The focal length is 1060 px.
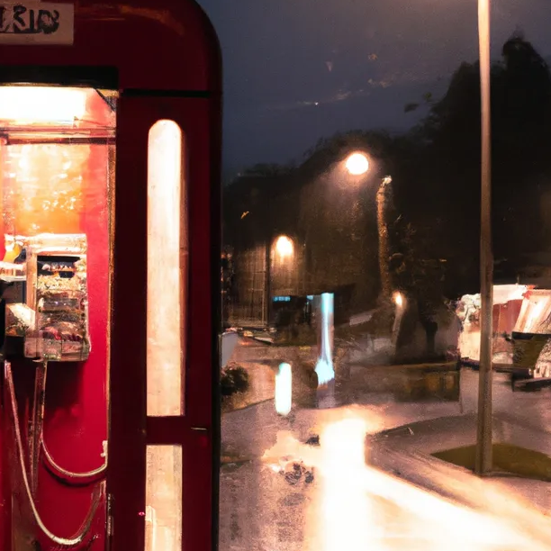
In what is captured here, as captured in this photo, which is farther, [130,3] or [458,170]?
[458,170]

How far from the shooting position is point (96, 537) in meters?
4.95

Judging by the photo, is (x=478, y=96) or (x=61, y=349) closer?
(x=61, y=349)

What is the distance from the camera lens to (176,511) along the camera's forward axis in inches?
160

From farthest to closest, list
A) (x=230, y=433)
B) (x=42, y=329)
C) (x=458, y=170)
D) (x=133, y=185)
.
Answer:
(x=458, y=170) > (x=230, y=433) > (x=42, y=329) > (x=133, y=185)

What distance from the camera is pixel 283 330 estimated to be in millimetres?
42856

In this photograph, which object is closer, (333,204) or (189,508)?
(189,508)

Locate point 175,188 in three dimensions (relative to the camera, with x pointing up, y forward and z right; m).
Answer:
(0.34, 4.12, -0.39)

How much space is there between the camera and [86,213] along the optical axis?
5.05m

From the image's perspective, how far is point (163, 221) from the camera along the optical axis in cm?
415

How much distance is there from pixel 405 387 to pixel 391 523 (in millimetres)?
17240

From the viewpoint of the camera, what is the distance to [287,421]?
64.0 feet

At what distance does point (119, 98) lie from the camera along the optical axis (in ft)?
13.1

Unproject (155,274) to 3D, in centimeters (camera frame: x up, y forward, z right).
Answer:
(0, 413, -47)

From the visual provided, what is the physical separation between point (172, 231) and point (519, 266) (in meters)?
39.4

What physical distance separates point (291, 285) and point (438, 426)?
31546 millimetres

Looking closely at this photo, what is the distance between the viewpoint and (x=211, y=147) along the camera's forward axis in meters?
4.04

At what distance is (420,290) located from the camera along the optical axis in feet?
130

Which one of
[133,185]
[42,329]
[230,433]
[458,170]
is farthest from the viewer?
[458,170]

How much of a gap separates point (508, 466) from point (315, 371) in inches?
713

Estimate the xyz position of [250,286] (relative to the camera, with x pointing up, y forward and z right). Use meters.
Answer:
(-0.55, 51.54, -1.21)

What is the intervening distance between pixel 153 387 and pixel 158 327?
239 millimetres

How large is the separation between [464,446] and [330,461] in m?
2.66
